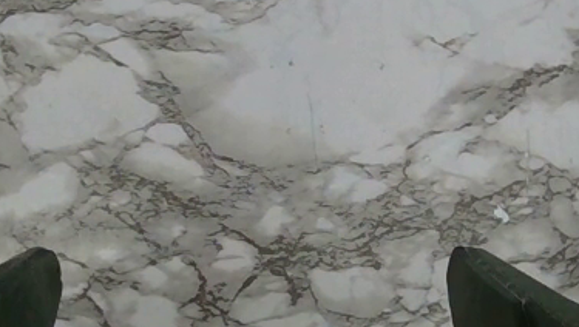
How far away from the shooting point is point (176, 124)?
30.0 centimetres

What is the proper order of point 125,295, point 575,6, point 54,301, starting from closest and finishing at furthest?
point 54,301
point 125,295
point 575,6

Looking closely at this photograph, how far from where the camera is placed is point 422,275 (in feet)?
1.028

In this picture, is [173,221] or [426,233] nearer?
[173,221]

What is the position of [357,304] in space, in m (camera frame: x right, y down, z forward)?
(0.031, 0.065, 0.306)

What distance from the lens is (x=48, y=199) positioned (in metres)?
0.286

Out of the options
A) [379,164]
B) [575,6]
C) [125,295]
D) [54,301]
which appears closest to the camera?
[54,301]

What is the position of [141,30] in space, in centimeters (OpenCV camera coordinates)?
(-6.7, -6.0, 30.2)

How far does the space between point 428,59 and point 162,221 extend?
0.489 ft

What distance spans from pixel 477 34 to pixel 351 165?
0.095 meters

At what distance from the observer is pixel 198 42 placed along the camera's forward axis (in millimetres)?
307

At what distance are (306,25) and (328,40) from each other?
0.041 feet

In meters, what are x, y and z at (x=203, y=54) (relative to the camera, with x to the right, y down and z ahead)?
(-0.039, -0.049, 0.306)

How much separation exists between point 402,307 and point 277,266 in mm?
62

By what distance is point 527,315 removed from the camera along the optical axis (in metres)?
0.103

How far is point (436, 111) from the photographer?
32.5cm

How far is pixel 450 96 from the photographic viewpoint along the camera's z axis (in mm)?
327

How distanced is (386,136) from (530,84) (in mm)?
82

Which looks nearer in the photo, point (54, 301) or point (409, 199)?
point (54, 301)

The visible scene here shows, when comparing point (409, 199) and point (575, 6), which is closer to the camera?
point (409, 199)

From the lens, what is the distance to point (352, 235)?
0.309 metres

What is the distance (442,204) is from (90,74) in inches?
6.81

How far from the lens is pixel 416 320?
31.0cm
